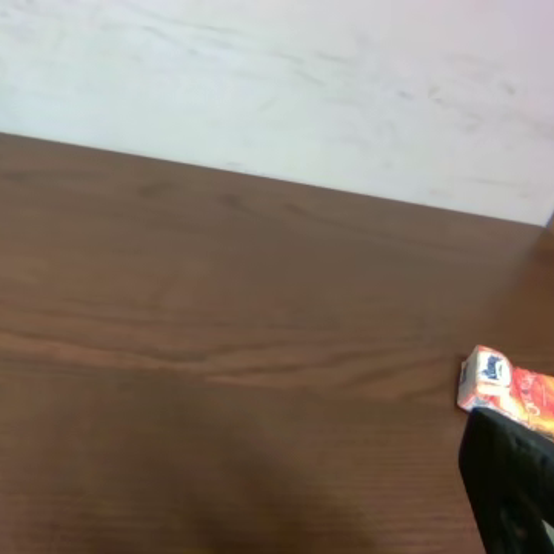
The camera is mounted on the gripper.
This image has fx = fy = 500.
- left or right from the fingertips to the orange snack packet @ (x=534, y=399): Right
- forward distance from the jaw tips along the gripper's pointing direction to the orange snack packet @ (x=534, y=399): 20.7 centimeters
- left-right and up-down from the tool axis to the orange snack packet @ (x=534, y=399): Right: 22.9 centimeters / down: 15.0 centimeters
